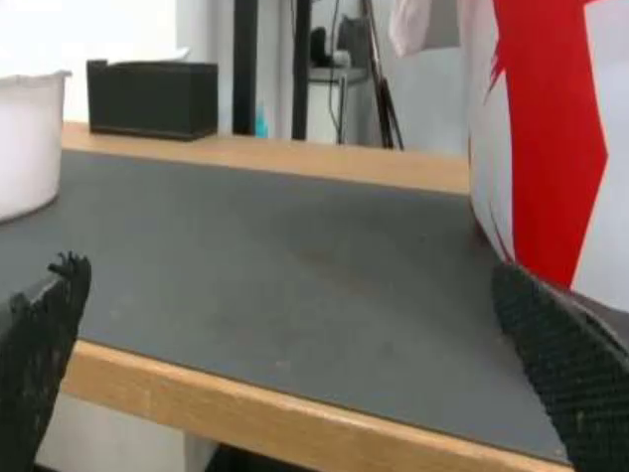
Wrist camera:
The depth of the tissue box at x=153, y=99 exceeds that of the bag at x=591, y=94 by 0.582 meters.
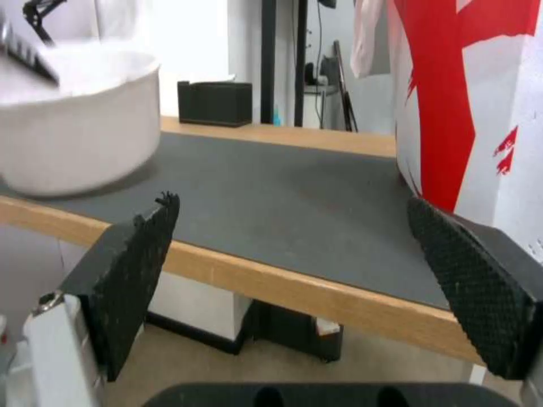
The depth of the surface at x=349, y=163 exceeds that of the bowl at x=73, y=141 by 0.161 meters.
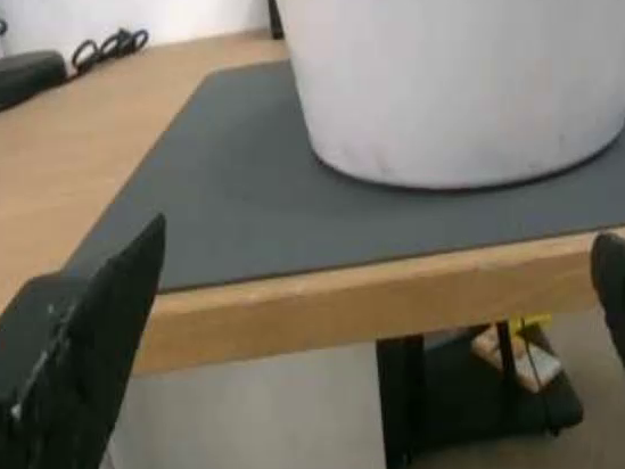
The depth of the surface at x=442, y=434 exceeds that of the surface at x=615, y=279 by 1.109 meters.
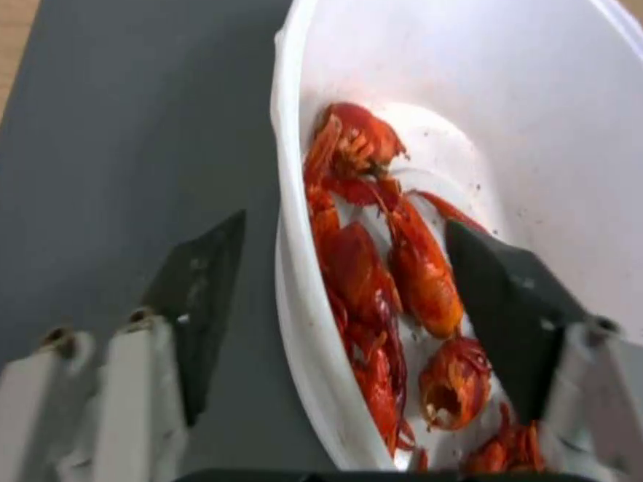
The depth of the red shells at x=375, y=290 exceeds that of the surface at x=293, y=49 by 0.045 meters.
